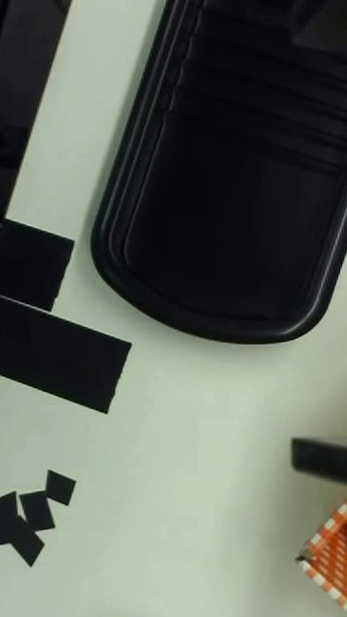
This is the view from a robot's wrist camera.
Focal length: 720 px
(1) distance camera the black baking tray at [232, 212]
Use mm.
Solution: 476mm
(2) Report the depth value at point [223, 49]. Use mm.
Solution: 483mm
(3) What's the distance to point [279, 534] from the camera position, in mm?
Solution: 459mm
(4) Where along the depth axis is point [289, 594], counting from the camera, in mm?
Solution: 456mm
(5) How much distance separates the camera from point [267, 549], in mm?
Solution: 460mm
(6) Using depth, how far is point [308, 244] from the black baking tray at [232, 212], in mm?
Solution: 54mm
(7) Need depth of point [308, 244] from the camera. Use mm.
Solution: 469mm
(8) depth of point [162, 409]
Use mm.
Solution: 475mm
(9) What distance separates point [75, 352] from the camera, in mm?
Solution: 485mm
